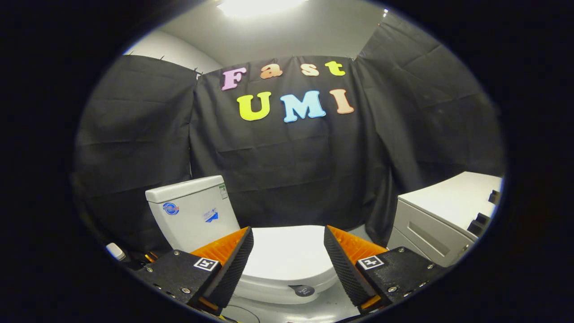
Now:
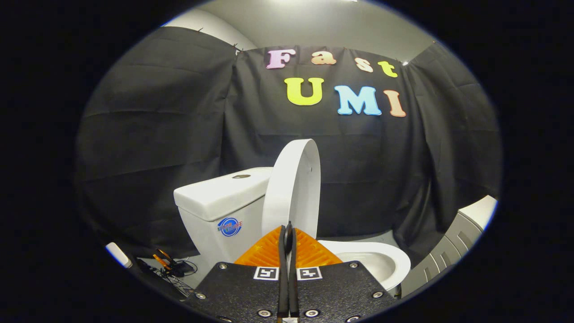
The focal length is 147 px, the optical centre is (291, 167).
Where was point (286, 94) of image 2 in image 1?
[238, 112]
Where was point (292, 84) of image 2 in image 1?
[243, 101]
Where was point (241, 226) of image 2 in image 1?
[179, 210]
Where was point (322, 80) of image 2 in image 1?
[269, 93]
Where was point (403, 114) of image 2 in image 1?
[351, 109]
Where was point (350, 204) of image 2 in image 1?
[310, 203]
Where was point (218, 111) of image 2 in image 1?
[183, 136]
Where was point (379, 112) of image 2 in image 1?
[323, 113]
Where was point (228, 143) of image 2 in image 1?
[195, 162]
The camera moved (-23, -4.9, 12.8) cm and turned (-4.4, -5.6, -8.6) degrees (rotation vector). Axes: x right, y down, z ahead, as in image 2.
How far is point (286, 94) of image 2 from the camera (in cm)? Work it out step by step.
In image 1: (238, 112)
Lens distortion: too large to triangulate
Depth by eye ≈ 104.9 cm
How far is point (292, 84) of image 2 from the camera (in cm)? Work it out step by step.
In image 1: (243, 101)
Lens distortion: too large to triangulate
Depth by eye ≈ 104.4 cm
